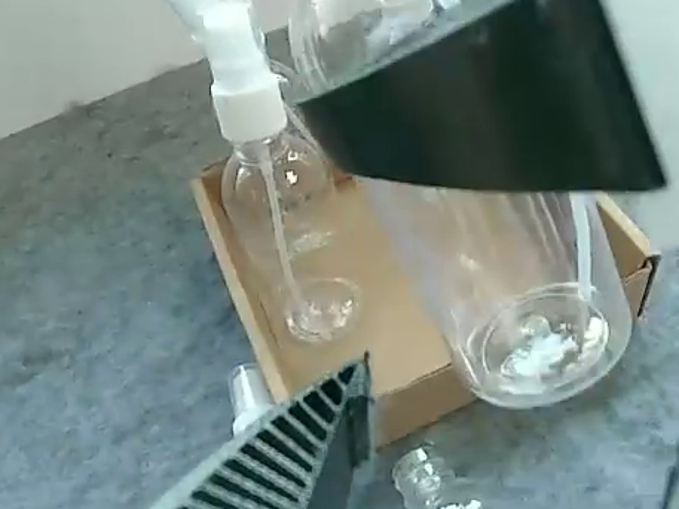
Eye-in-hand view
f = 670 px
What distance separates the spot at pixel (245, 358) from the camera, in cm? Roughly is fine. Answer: 31
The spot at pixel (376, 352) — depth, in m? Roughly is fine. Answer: 0.29
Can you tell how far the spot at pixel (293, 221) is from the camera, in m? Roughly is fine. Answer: 0.25
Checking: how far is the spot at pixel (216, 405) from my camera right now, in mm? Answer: 294
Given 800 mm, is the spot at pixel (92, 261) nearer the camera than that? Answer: yes
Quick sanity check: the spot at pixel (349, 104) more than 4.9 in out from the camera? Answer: no
